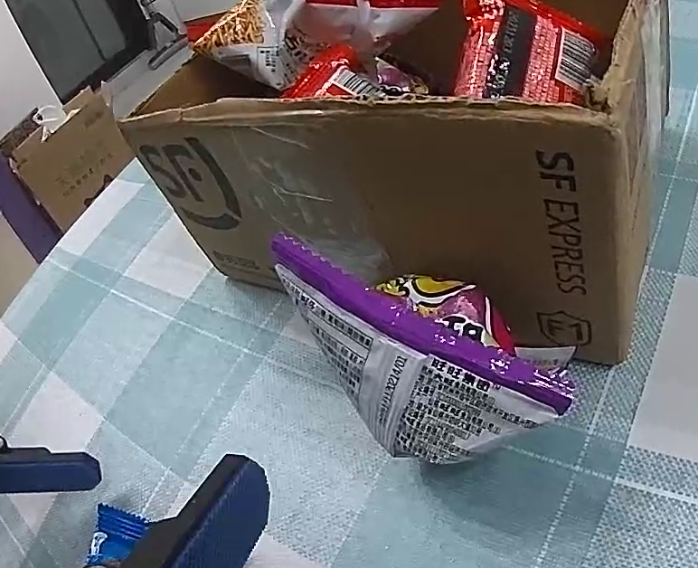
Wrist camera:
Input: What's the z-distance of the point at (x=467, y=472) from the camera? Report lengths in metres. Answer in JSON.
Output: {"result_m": 0.187}
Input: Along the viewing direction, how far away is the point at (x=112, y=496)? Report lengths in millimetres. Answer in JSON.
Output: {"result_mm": 245}
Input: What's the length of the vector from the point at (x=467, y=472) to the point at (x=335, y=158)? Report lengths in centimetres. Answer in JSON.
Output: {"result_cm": 11.7}
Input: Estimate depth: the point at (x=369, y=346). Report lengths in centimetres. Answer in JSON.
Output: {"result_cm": 15.9}
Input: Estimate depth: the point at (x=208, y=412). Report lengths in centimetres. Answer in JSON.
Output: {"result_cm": 25.7}
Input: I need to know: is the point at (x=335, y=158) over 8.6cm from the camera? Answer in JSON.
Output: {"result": true}
